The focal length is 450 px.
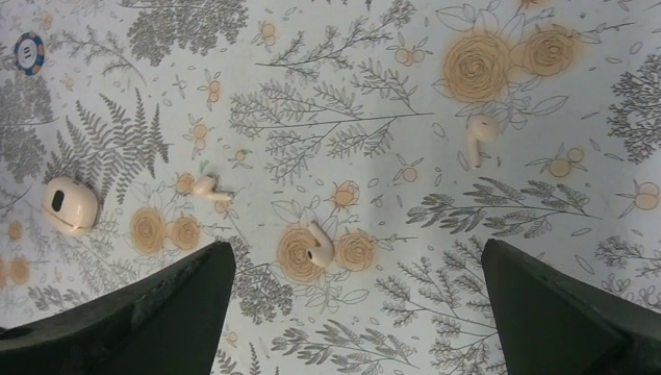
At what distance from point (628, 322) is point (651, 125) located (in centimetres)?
20.6

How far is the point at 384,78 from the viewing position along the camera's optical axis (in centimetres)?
29.6

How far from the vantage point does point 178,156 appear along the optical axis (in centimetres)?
37.1

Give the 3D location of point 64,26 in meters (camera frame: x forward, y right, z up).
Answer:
(0.426, -0.242, 0.147)

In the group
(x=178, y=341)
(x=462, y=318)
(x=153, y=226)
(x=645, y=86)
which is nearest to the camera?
(x=178, y=341)

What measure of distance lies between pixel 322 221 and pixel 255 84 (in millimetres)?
113

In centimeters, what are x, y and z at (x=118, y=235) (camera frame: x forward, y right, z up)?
(40.2, -18.4, -4.2)

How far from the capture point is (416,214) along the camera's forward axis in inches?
11.34

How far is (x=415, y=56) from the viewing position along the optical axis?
0.941 feet

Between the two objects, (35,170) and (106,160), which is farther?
(35,170)

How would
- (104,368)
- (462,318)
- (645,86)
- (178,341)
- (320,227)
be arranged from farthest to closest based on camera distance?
(320,227) → (462,318) → (645,86) → (178,341) → (104,368)

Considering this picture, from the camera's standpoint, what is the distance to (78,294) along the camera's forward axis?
425mm

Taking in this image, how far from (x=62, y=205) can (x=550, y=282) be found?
1.329ft

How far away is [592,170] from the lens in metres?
0.24

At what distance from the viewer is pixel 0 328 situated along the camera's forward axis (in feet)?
1.56

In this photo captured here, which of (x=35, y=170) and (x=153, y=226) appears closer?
(x=153, y=226)

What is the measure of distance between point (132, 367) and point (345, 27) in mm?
267

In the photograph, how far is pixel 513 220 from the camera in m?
0.26

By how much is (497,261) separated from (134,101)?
1.144ft

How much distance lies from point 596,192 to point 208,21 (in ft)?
0.98

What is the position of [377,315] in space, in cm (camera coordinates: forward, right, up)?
(30.1, 3.2, -8.6)

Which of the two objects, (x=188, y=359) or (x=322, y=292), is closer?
(x=188, y=359)

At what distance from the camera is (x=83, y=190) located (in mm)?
400
